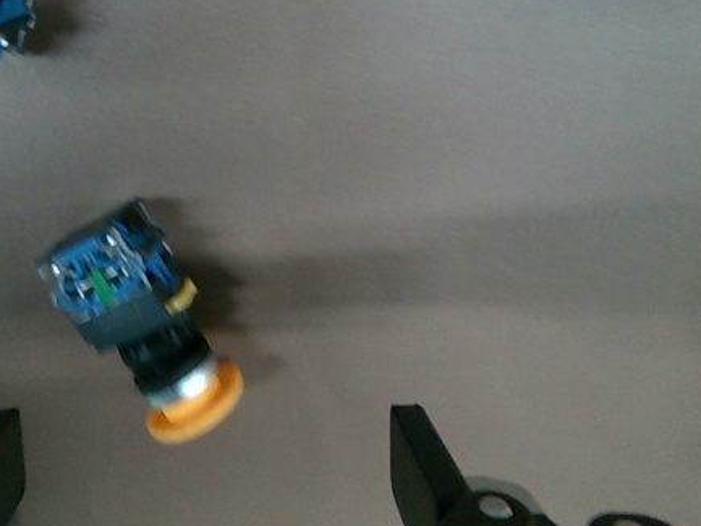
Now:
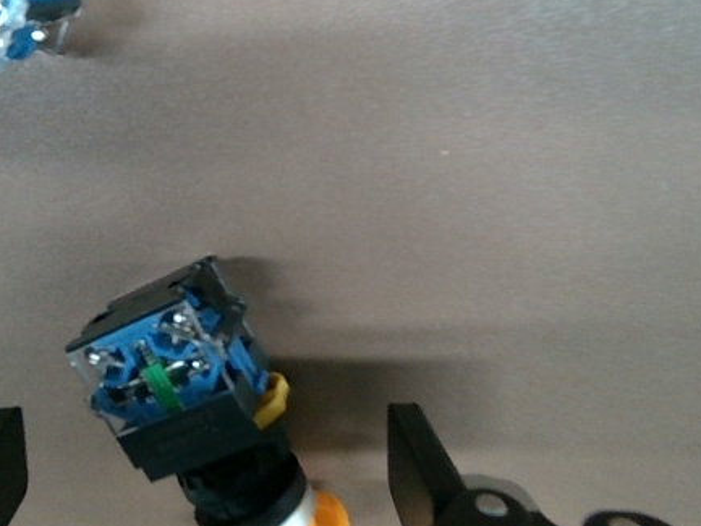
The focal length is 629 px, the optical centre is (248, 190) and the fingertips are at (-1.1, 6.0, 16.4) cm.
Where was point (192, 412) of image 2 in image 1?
[124, 305]
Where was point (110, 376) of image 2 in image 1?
[67, 282]
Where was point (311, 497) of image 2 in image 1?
[216, 363]
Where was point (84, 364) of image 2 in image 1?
[49, 275]
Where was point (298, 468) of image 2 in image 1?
[204, 342]
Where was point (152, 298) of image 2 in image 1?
[95, 228]
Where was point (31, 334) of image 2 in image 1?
[11, 255]
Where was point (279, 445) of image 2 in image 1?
[187, 327]
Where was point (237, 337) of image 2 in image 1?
[155, 253]
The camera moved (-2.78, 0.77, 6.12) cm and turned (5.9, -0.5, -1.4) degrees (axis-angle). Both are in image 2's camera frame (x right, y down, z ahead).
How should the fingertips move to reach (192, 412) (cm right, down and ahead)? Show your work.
In image 1: (124, 305)
Lens distortion: small
Without the rotation = (124, 305) rotated by (-5.9, 0.5, 1.4) degrees = (123, 370)
Parallax in x = 123 - 192 = -69 px
Pixels from centre = 123 - 248 = -125 px
Depth = (focal length * move right - pixels from centre * move ahead) / parallax = (629 * (-2.78) - (-125) * 6.12) / (-69) = (-1748.62 - (-765)) / (-69) = -983.62 / (-69) = 14.3 cm
Right of the camera = (x - centre x) * depth / focal length = (192 - 248) * 14.3 / 629 = -1.3 cm
Down from the camera = (y - centre y) * depth / focal length = (412 - 190) * 14.3 / 629 = 5.0 cm
Offset = (right, down, depth) - fingertips = (-1.3, 5.0, 14.3) - (-1.1, 6.0, 16.4) = (-0.2, -1.0, -2.1) cm
Between the fingers? maybe
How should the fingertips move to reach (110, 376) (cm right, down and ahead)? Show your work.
In image 1: (67, 282)
Lens distortion: small
Without the rotation = (67, 282) rotated by (-5.9, 0.5, 1.4) degrees = (66, 345)
Parallax in x = 66 - 110 = -44 px
Pixels from centre = 66 - 248 = -182 px
Depth = (focal length * move right - pixels from centre * move ahead) / parallax = (629 * (-2.78) - (-182) * 6.12) / (-44) = (-1748.62 - (-1113.84)) / (-44) = -634.78 / (-44) = 14.4 cm
Right of the camera = (x - centre x) * depth / focal length = (110 - 248) * 14.4 / 629 = -3.2 cm
Down from the camera = (y - centre y) * depth / focal length = (376 - 190) * 14.4 / 629 = 4.3 cm
Offset = (right, down, depth) - fingertips = (-3.2, 4.3, 14.4) - (-1.1, 6.0, 16.4) = (-2.1, -1.7, -2.0) cm
Between the fingers? no
